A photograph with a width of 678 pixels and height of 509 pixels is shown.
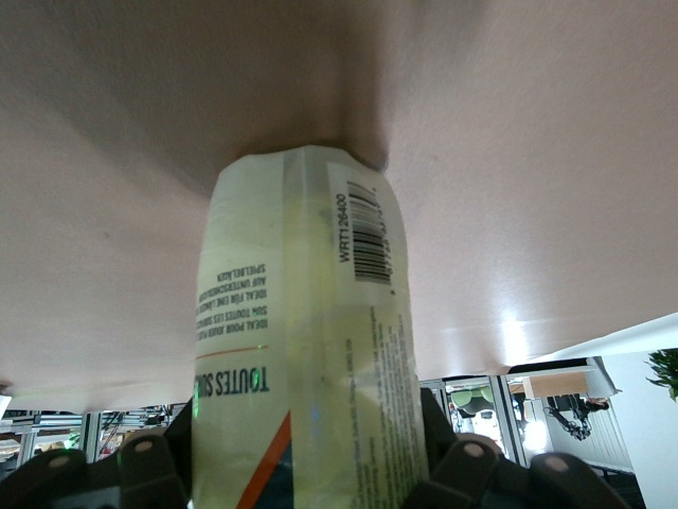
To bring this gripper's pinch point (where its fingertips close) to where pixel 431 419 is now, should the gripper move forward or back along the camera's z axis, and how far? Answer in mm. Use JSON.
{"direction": "back", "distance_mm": 33}

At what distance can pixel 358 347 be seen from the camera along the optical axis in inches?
4.35

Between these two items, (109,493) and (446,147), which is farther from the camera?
(446,147)

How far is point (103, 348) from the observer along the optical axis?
1.321ft

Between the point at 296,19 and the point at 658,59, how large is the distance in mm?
104

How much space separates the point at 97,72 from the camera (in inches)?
4.03

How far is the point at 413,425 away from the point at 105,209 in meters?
0.142

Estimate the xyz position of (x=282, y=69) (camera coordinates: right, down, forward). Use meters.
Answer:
(-0.016, -0.050, 0.108)

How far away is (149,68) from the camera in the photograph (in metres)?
0.103

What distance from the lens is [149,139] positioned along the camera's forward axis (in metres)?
0.128

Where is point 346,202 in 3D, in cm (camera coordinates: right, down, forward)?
(0.1, -1.7, 12.3)

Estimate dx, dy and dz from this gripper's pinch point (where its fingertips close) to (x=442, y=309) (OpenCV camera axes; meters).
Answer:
(0.103, -0.016, 0.216)

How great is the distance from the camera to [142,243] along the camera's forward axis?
19.5 centimetres

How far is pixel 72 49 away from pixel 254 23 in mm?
43

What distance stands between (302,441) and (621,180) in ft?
0.578

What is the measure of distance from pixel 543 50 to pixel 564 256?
0.196 meters

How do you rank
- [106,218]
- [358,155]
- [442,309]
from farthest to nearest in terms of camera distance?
[442,309] > [106,218] > [358,155]

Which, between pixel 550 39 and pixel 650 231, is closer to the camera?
pixel 550 39

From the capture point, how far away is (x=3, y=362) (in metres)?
0.419

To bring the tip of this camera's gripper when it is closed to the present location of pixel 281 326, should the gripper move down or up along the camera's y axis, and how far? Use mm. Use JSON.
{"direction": "up", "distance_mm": 44}

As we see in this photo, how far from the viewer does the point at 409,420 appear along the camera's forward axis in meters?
0.115

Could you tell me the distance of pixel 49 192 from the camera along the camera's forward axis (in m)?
0.149

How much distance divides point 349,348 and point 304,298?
0.70 inches

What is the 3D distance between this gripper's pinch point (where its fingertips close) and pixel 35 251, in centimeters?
15.3

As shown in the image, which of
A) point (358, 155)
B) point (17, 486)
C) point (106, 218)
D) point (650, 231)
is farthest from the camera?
point (650, 231)

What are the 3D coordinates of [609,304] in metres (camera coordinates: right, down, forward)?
(0.292, 0.050, 0.445)

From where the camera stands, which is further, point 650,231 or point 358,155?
point 650,231
